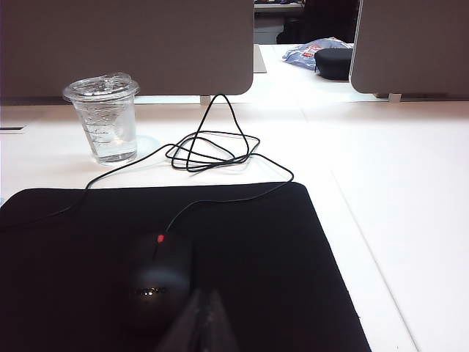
[request] Is the lid left or right of the robot hand?
A. right
B. left
[reply] B
[request] Would a 0.2m advance of the TCP along its approach vector fall short of the lid?
A. No
B. Yes
[reply] B
